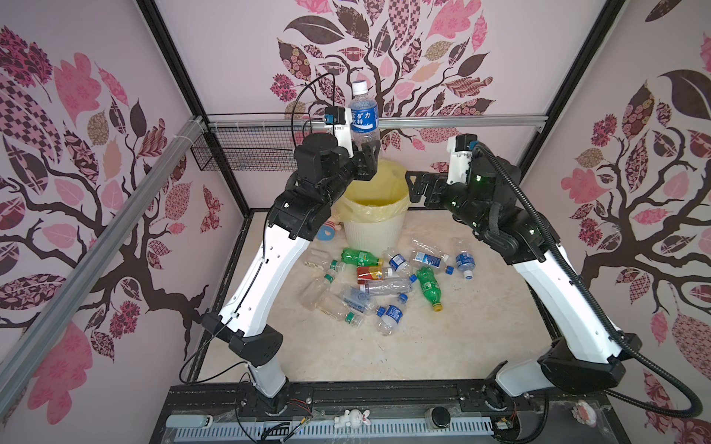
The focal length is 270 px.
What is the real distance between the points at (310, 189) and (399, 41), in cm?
61.2
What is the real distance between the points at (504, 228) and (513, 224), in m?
0.016
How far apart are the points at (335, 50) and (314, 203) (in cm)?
59.7
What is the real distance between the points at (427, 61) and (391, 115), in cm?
19.6
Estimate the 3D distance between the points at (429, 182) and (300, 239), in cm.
26.9
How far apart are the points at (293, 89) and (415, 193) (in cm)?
60.8
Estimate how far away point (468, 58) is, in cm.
81.3
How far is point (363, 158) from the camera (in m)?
0.519
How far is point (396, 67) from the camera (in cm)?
83.1
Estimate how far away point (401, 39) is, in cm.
77.1
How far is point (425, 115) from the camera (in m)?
0.955
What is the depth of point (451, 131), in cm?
100.9
